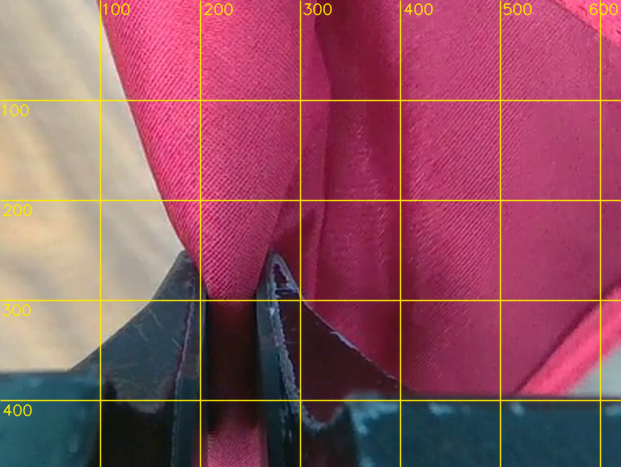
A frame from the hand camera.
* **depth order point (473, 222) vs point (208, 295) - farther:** point (473, 222)
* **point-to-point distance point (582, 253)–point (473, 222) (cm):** 2
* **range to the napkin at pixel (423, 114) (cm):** 13
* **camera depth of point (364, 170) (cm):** 14
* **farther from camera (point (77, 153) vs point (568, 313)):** point (77, 153)
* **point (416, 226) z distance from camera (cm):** 14
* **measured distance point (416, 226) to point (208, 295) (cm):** 5
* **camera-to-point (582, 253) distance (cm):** 13
